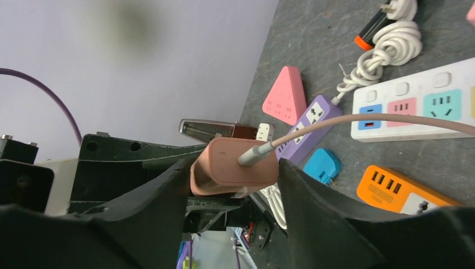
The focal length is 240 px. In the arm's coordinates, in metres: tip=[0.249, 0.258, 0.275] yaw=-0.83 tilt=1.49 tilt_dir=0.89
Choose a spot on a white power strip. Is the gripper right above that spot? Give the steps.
White power strip: at (432, 93)
Spot straight below the gripper: (234, 163)
Error right in the image ≈ 0.041 m
Error up in the image ≈ 0.116 m
Image right, in the arm's axes = (cos(yaw), sin(yaw)) = (cos(-0.83), sin(-0.83)) = (0.675, -0.738)
Image up, in the arm's axes = (-sin(yaw), cos(yaw)) = (0.738, 0.675)
Move = error right × image right + error up × image up = 0.041 × (0.675, -0.738) + 0.116 × (0.738, 0.675) = (0.113, 0.048) m
Target = tip + move = (0.249, 0.258) + (0.113, 0.048) = (0.362, 0.306) m
Distance to move = √(0.113² + 0.048²) = 0.123 m
Lined up (within 0.02 m)? 0.123 ≥ 0.02, so no
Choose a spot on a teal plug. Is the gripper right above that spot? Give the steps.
Teal plug: at (322, 168)
Spot straight below the gripper: (234, 163)
Error right in the image ≈ -0.149 m (as if seen from straight overhead; perspective puts the point's pixel right of the landing spot)
Error up in the image ≈ 0.097 m (as if seen from straight overhead; perspective puts the point's pixel below the landing spot)
Image right, in the arm's axes = (cos(yaw), sin(yaw)) = (cos(-0.83), sin(-0.83)) = (0.675, -0.738)
Image up, in the arm's axes = (-sin(yaw), cos(yaw)) = (0.738, 0.675)
Move = error right × image right + error up × image up = -0.149 × (0.675, -0.738) + 0.097 × (0.738, 0.675) = (-0.029, 0.175) m
Target = tip + move = (0.249, 0.258) + (-0.029, 0.175) = (0.220, 0.433) m
Distance to move = √((-0.029)² + 0.175²) = 0.177 m
Lined up (within 0.02 m)? 0.177 ≥ 0.02, so no
